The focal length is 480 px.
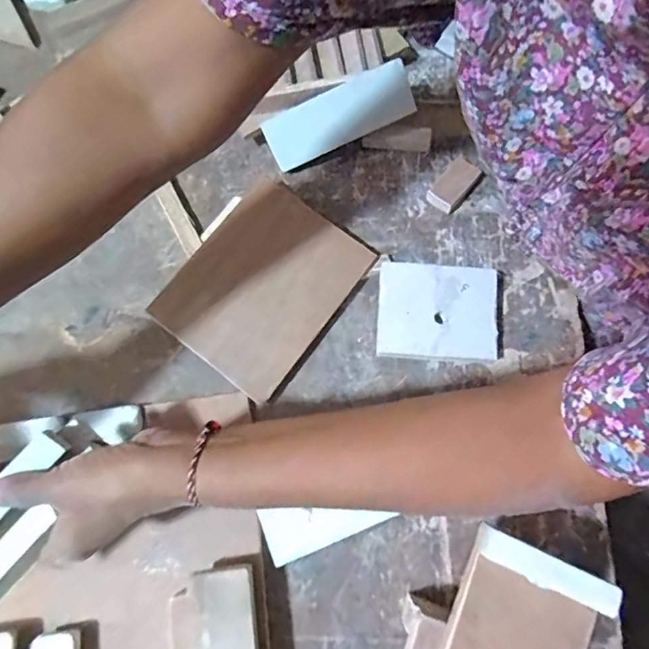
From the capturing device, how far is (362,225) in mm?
465

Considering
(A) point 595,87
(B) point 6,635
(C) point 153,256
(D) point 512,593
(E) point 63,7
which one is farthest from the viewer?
(E) point 63,7

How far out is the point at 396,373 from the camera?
422mm

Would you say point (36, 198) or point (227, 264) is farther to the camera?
point (227, 264)

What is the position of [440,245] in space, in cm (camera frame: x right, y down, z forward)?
(11.2, -7.6, 45.5)

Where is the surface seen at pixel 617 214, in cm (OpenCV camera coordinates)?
(15.0, -5.6, 24.2)

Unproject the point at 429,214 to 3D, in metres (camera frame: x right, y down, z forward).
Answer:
(0.102, -0.107, 0.462)

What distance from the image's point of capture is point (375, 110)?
44.9 centimetres

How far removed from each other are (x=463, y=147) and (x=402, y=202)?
0.283 ft

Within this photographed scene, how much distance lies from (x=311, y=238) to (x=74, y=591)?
344 mm

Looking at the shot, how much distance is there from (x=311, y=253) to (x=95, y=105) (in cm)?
23.3

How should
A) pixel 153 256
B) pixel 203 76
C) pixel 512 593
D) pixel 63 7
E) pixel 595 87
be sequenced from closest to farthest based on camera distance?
pixel 203 76 < pixel 595 87 < pixel 512 593 < pixel 153 256 < pixel 63 7

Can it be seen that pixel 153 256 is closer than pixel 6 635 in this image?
No

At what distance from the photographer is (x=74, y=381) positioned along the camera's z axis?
43.3 centimetres

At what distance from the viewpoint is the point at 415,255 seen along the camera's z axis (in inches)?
17.85

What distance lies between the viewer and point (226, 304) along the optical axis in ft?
1.39

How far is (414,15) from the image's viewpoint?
0.867 ft

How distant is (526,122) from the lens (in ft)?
0.97

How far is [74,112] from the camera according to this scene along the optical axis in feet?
0.74

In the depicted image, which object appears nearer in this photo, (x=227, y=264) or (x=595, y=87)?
(x=595, y=87)

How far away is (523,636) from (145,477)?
0.849ft

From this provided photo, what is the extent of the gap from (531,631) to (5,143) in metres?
0.41

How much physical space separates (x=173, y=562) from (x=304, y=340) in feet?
0.66
